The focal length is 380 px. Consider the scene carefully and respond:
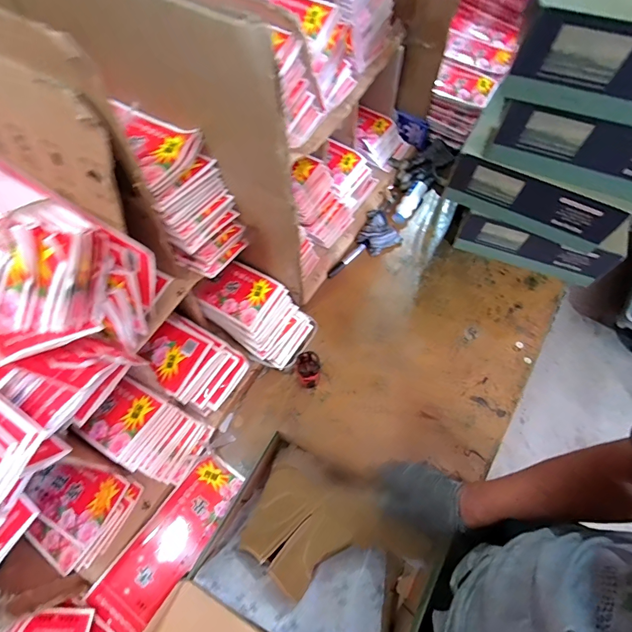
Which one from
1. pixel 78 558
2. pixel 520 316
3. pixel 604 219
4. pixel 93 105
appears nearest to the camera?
pixel 93 105

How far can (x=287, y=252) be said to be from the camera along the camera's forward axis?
70.4 centimetres

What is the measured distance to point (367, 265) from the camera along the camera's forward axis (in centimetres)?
96.4

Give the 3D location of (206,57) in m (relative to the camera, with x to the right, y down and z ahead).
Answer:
(-0.124, -0.294, 0.435)

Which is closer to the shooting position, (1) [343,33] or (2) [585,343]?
(1) [343,33]

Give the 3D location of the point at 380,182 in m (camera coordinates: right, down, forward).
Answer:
(0.177, -0.369, 1.059)

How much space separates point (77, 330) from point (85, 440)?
0.290 m

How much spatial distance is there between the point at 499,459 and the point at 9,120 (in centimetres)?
163.4

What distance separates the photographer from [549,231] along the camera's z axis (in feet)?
2.645

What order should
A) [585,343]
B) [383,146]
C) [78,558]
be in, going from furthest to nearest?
1. [585,343]
2. [383,146]
3. [78,558]

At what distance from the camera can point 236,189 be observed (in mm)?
633

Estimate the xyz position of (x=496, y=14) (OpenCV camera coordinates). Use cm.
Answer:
(52.9, -88.2, 113.4)

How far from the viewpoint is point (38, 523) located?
0.651 m

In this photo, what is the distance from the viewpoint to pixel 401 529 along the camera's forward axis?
2.040 ft

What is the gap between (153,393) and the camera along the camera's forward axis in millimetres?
696

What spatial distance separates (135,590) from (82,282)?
54.0 cm

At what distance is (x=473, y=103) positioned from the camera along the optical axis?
99.4 centimetres

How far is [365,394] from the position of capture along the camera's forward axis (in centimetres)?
81.4

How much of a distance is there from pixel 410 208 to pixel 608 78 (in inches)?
19.38

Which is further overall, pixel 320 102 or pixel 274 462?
pixel 320 102

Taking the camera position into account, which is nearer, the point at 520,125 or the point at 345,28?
the point at 520,125

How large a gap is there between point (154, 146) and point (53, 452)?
0.446 meters

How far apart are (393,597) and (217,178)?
740 mm
